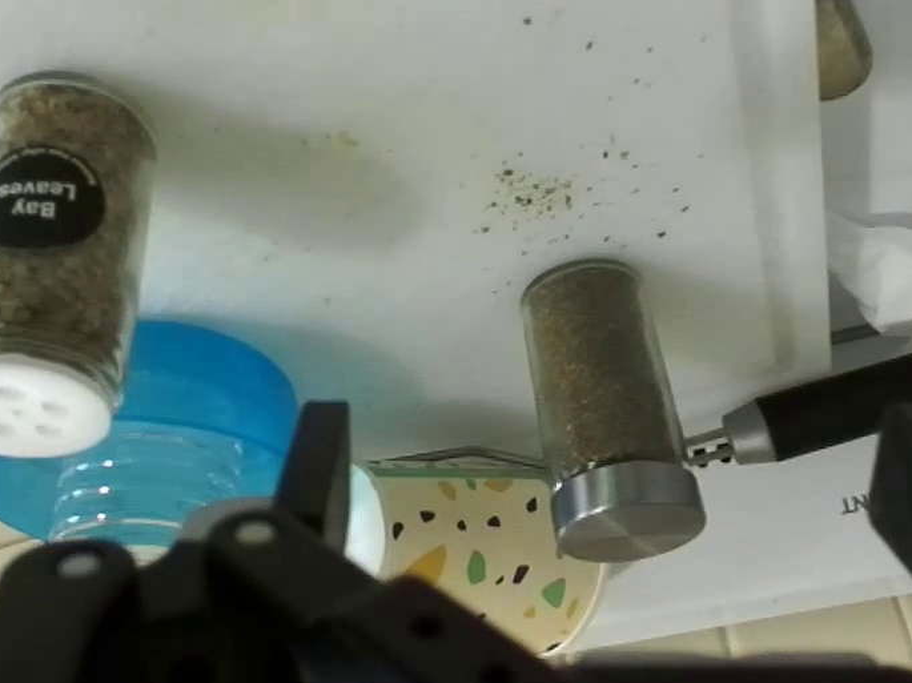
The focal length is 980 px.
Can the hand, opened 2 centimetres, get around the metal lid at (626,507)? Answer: no
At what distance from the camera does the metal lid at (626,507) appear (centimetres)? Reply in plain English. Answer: The metal lid at (626,507) is at a depth of 28 centimetres.
